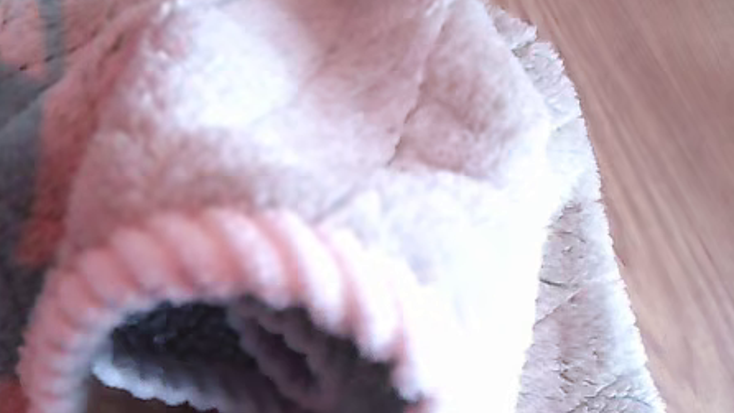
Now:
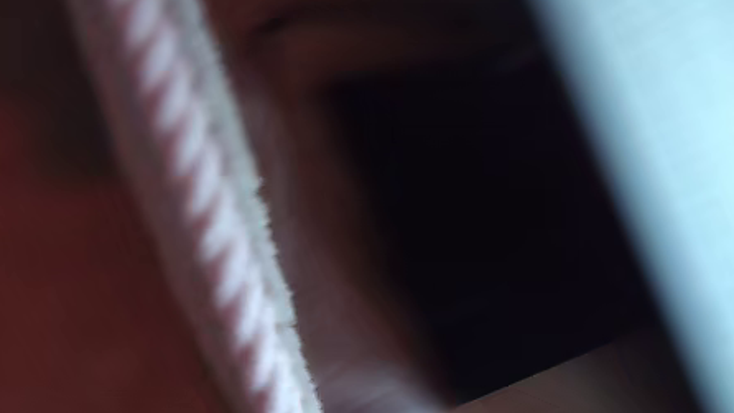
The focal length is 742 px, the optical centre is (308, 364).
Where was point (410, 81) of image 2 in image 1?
out of view
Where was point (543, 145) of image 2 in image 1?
out of view
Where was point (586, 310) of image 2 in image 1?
out of view
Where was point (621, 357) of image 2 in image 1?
out of view
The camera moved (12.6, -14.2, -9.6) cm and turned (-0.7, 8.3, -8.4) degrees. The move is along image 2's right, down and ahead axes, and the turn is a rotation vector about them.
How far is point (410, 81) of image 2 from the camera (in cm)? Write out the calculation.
Same point in image 1: out of view, so can't triangulate
Estimated depth: about 43.6 cm
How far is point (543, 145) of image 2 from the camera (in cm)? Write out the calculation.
Same point in image 1: out of view, so can't triangulate
Estimated depth: about 48.2 cm
